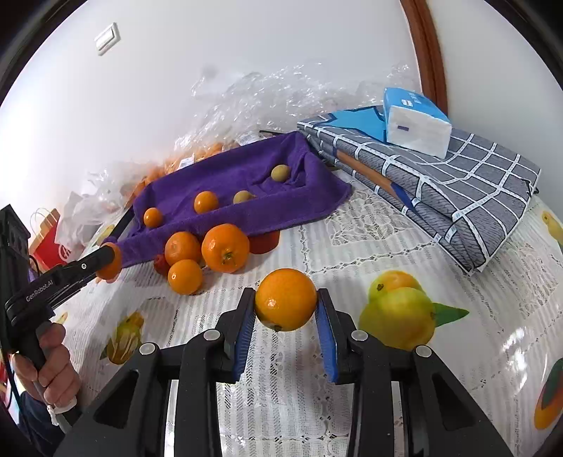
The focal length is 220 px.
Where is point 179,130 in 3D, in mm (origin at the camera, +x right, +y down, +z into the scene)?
(-281, -289, 470)

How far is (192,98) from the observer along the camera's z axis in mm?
425

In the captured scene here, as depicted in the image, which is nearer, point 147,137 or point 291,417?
point 291,417

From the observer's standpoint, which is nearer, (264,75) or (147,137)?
(264,75)

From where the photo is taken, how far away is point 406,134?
223 millimetres

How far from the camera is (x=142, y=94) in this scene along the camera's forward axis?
39.0 centimetres

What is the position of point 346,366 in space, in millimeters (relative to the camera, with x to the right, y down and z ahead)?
(21, 45, 65)

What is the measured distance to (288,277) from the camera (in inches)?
4.28

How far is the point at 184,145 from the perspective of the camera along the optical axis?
46.3 centimetres

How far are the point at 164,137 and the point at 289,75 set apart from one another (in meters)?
0.368

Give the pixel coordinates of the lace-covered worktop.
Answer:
[369, 246]

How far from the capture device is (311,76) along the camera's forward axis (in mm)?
396

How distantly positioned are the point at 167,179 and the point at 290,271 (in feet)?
1.275

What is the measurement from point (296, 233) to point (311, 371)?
128 mm

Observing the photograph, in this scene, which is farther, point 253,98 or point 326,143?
point 253,98

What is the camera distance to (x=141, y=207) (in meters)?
0.337

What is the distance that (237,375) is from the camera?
66 mm

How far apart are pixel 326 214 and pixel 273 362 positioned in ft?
0.463
